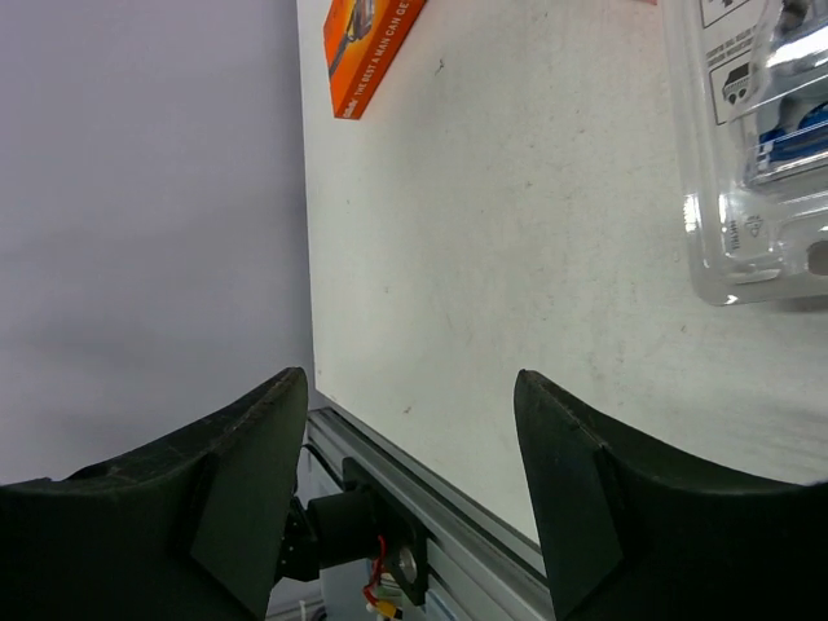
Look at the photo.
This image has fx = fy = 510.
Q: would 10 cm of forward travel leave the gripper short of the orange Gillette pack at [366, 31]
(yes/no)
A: yes
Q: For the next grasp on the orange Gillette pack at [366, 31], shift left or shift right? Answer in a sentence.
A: The side of the gripper that the orange Gillette pack at [366, 31] is on is the left.
